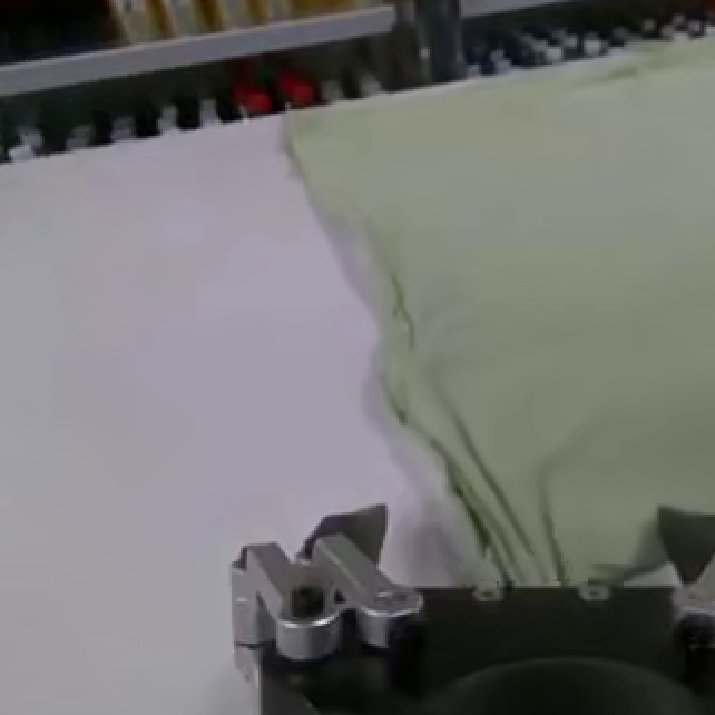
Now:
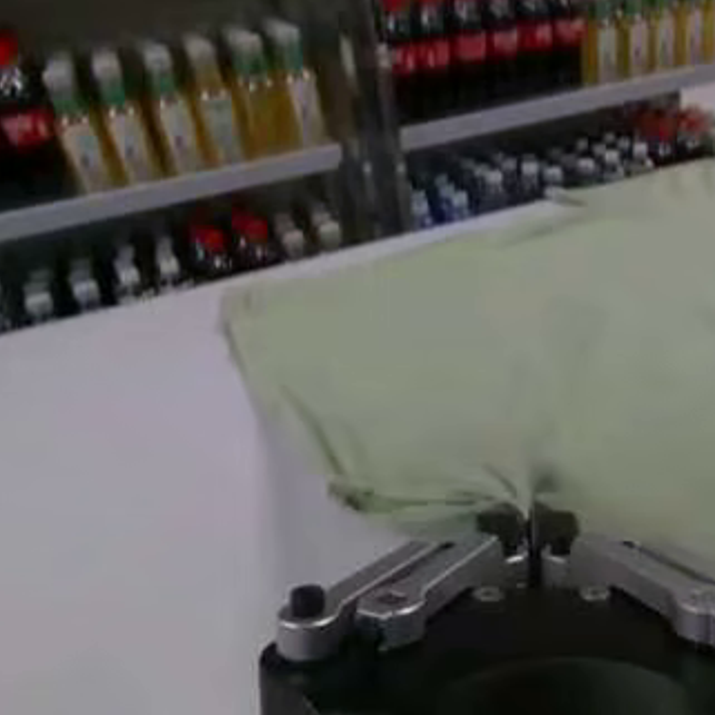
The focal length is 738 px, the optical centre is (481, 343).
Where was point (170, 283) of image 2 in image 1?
hidden
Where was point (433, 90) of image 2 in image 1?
out of view
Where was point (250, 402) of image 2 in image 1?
[307, 227]
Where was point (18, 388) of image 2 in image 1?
[63, 205]
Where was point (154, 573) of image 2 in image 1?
[208, 380]
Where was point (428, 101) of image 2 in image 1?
out of view
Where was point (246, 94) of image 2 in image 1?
out of view
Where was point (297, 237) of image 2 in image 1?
hidden
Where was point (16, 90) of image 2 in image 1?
out of view
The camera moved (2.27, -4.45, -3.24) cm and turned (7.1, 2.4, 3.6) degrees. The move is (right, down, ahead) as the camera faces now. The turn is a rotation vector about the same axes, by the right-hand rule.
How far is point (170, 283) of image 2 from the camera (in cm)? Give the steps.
In image 1: hidden, so can't triangulate
Depth ~ 128.4 cm
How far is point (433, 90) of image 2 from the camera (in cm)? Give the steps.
In image 1: out of view, so can't triangulate
Depth ~ 138.7 cm
